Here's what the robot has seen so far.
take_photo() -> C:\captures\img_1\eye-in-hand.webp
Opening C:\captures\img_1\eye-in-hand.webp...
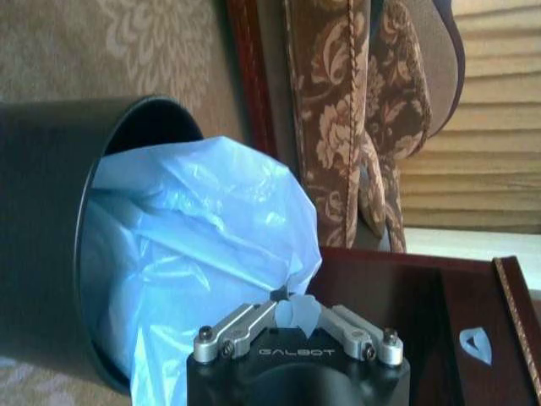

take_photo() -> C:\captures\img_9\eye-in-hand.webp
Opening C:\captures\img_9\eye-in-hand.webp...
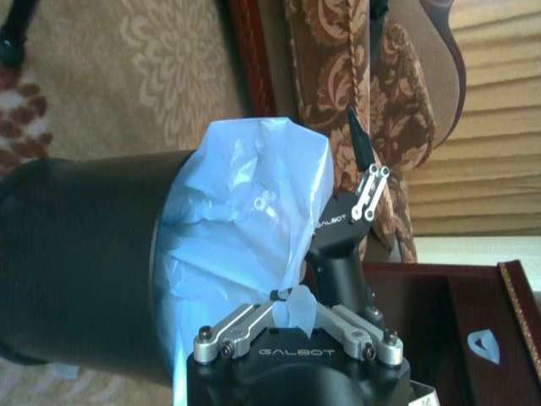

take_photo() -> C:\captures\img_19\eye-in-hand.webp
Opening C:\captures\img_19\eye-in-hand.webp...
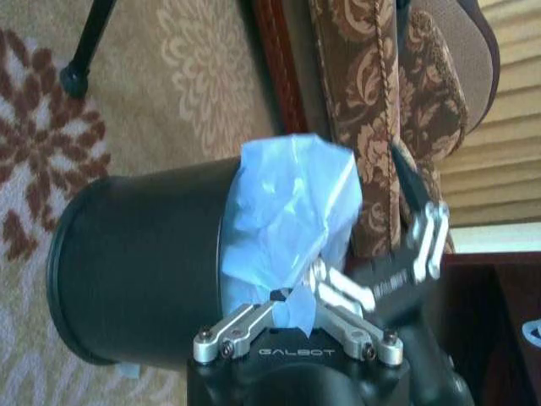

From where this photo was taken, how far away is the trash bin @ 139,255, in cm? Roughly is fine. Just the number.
31
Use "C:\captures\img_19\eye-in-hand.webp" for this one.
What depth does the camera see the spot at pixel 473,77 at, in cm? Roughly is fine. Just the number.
161
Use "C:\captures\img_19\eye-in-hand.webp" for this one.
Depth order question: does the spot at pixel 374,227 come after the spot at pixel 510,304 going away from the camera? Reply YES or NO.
YES
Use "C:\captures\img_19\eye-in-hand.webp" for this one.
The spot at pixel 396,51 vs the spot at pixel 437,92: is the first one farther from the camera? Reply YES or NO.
NO
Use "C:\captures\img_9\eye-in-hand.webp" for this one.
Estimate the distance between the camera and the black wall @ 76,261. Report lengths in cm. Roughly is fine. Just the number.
28
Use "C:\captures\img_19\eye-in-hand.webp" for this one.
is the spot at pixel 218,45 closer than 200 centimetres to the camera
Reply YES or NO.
YES
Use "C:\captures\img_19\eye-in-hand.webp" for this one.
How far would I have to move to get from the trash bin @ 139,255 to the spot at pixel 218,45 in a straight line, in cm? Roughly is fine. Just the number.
58
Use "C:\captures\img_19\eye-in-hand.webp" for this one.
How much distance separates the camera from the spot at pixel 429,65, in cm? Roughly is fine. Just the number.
136
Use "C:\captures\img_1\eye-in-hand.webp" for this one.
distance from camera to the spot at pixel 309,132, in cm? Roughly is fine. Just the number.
86
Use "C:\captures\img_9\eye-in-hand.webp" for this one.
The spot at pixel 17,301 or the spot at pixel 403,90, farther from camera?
spot at pixel 403,90
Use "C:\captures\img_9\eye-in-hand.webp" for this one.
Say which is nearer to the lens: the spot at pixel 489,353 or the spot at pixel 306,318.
spot at pixel 306,318
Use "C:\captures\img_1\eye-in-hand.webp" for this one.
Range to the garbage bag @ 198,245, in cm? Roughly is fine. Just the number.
24
